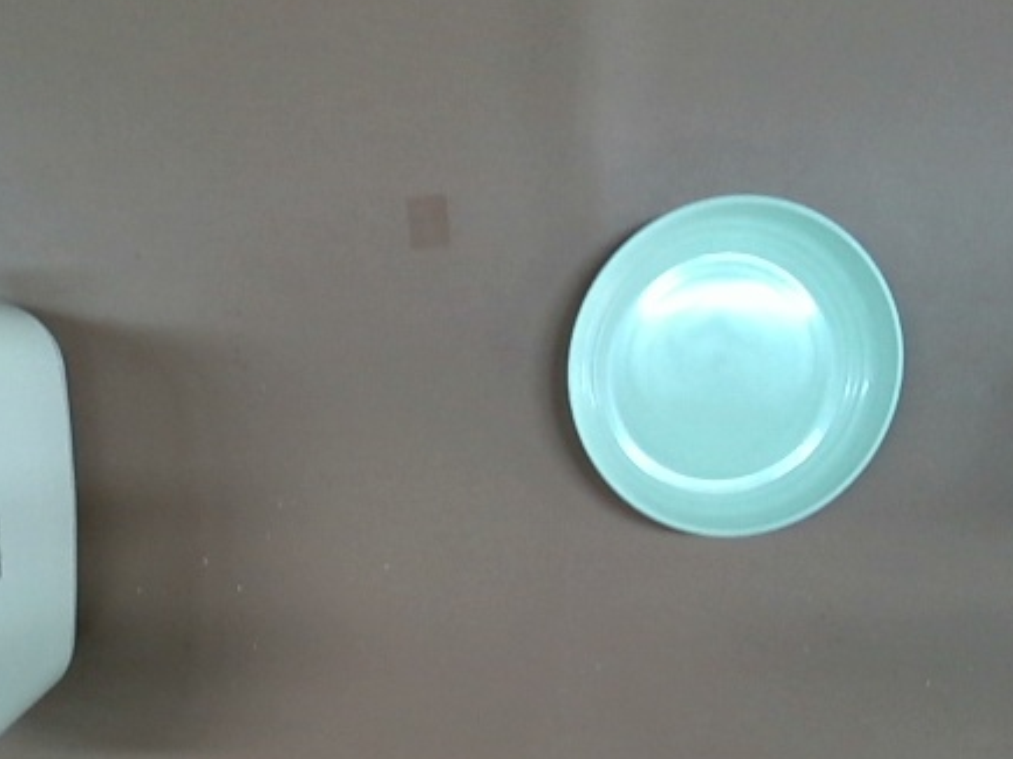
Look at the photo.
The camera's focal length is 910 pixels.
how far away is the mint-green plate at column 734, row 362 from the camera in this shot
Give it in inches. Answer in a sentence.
Measured from the camera, the mint-green plate at column 734, row 362 is 21.5 in away.
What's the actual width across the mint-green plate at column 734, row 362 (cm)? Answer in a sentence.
The width of the mint-green plate at column 734, row 362 is 19.7 cm.
